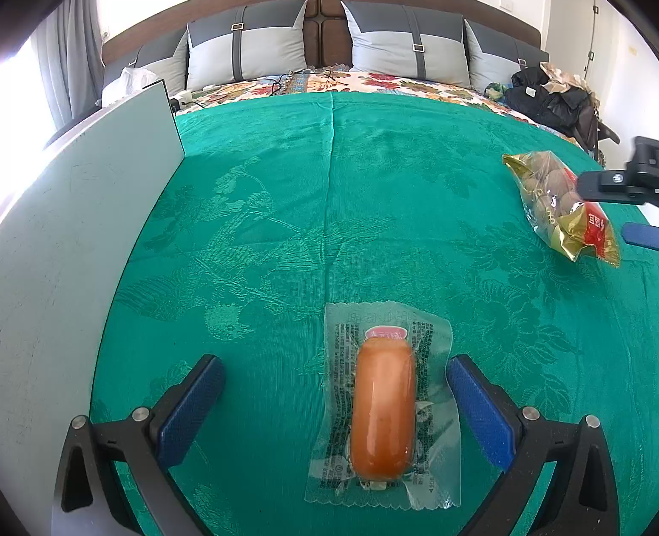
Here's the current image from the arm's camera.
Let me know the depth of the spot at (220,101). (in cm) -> 66.1
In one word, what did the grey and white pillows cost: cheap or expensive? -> Unknown
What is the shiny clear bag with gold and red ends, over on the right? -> It is a bag of round brown items that look like nuts or eggs.
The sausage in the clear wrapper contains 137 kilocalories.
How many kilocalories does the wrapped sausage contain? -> 137 kilocalories
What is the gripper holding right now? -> The gripper isn't holding anything; its jaws are open on either side of a packet.
